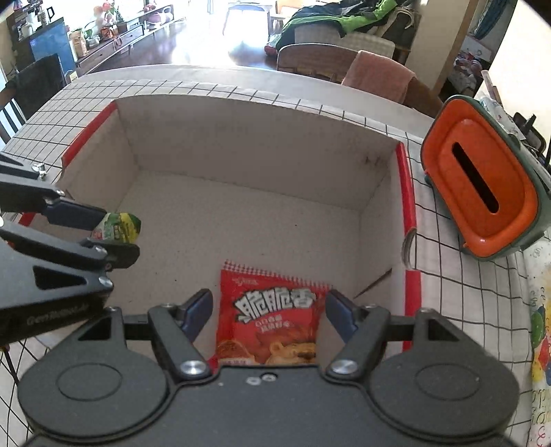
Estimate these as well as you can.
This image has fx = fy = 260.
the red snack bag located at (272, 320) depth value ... 6.9 inches.
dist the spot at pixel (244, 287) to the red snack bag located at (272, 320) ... 1.3 inches.
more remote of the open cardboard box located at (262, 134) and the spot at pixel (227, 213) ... The spot at pixel (227, 213).
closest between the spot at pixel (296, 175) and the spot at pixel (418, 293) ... The spot at pixel (418, 293).
